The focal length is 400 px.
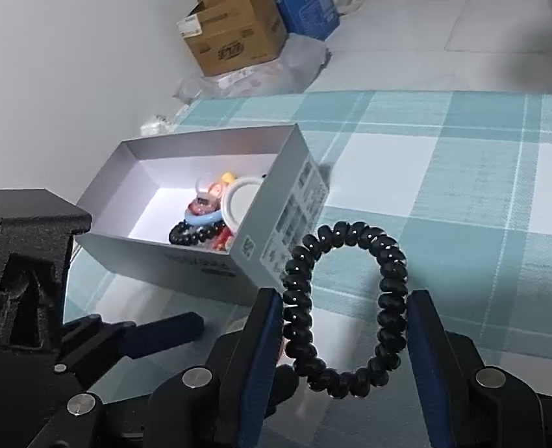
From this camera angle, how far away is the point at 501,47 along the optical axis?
92.7 cm

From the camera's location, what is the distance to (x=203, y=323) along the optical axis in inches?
9.66

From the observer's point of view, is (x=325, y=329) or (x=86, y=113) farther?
(x=86, y=113)

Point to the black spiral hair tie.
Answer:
(344, 310)

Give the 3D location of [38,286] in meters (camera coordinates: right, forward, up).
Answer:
(-0.070, 0.102, -0.019)

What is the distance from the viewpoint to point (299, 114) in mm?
352

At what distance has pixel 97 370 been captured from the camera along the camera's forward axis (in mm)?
181

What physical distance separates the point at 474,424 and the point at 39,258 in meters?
0.115

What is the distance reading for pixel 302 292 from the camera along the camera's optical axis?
124mm

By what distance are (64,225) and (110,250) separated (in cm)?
17.5

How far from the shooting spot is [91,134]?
3.360 feet

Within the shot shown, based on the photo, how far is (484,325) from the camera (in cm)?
17.1

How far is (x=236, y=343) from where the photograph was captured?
9.5 cm

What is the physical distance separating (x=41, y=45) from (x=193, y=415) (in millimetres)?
1086

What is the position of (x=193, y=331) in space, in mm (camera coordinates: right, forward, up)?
(-52, 239, -66)

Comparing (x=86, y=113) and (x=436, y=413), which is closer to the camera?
(x=436, y=413)

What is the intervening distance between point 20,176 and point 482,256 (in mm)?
1046

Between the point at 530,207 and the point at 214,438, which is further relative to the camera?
the point at 530,207
